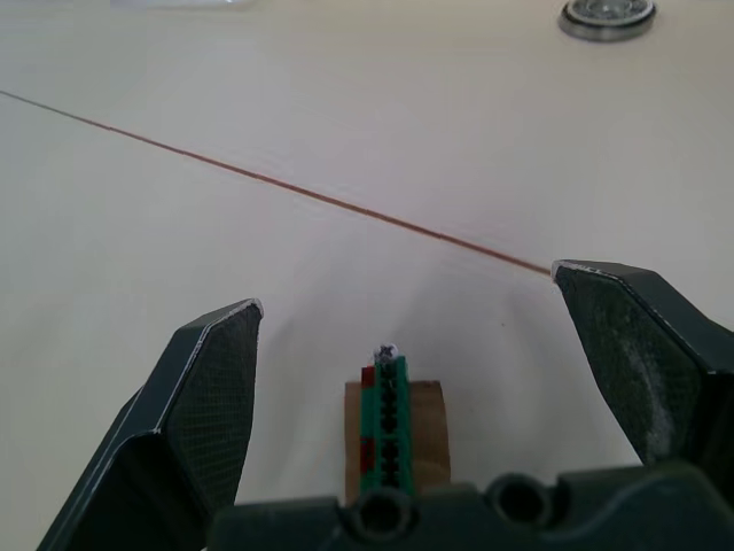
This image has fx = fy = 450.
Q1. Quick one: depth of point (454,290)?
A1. Roughly 0.14 meters

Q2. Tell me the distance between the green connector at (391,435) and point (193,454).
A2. Roughly 0.04 meters

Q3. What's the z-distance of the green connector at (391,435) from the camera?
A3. Roughly 0.10 meters

